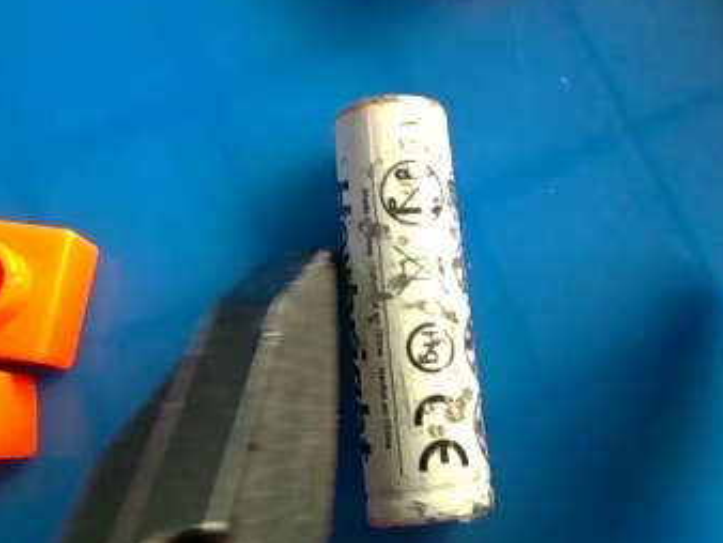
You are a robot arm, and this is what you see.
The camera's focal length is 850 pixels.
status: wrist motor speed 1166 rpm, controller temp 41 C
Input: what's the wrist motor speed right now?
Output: 1166 rpm
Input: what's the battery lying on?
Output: A blue surface
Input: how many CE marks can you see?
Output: There is one CE mark visible.
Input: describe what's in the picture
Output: A worn white cylindrical battery lies on a blue surface beside a dark gripper jaw, with bright orange plastic pieces at the left edge.
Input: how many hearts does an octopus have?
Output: An octopus has three hearts.
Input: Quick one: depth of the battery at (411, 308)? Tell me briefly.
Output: Roughly 9.6 cm.
